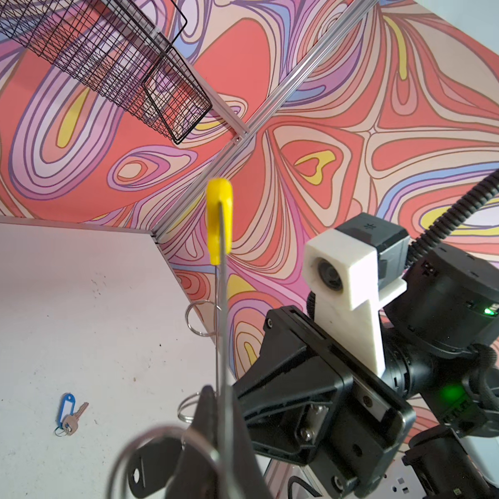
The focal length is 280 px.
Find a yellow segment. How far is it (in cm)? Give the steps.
Location: (70, 118)
Endpoints: (60, 147), (80, 93)
Size in pixels = √((80 - 60)² + (147 - 93)²) = 58 px
True size ≈ 11.2 cm
Depth = focal length · true size / size in pixels = 280 · 11.2 / 58 = 54.1 cm
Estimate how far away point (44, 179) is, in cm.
60.6
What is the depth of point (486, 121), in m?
0.61
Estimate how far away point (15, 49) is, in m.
0.42
